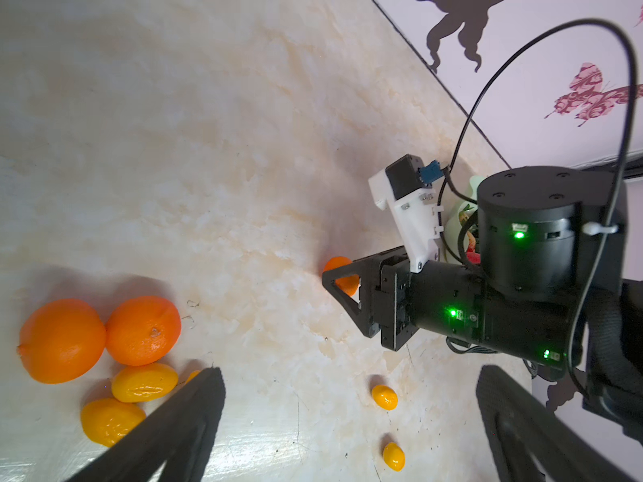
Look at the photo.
Tell me the sideways offset of the round orange located at (348, 284) relative to the end effector. right 0.3cm
Along the tool's pointing axis, how far past the tip is the round orange located at (348, 284)? 17.2cm
